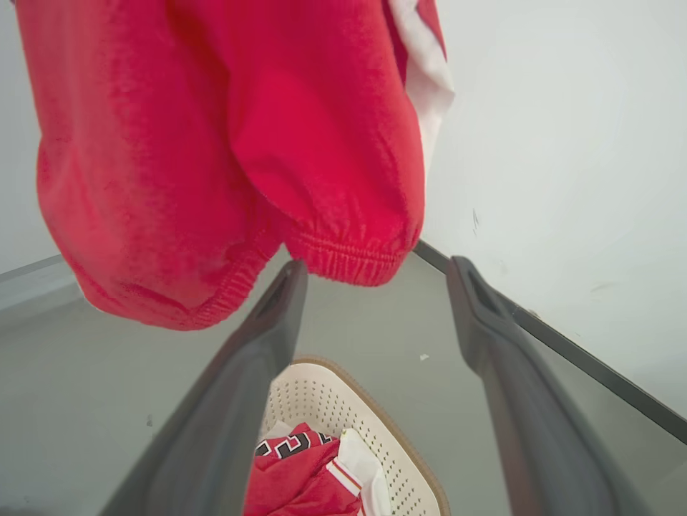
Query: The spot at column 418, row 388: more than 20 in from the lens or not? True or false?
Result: true
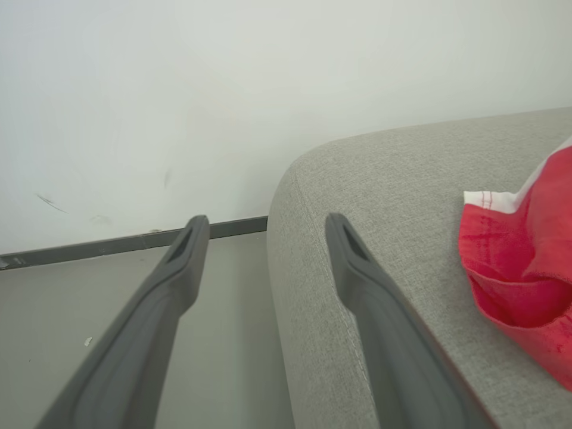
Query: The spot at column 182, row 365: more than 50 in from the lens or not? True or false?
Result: false
